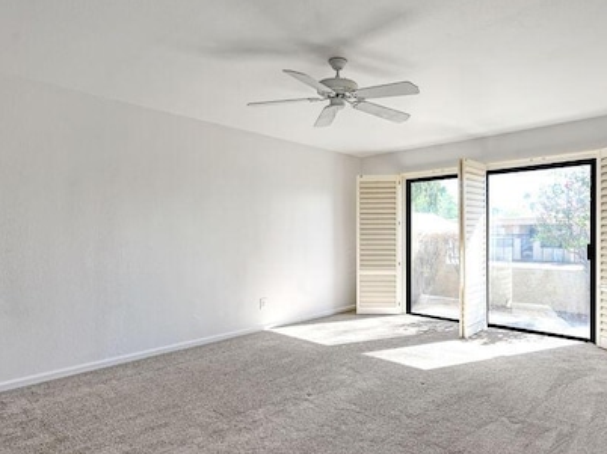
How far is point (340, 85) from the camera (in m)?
2.822
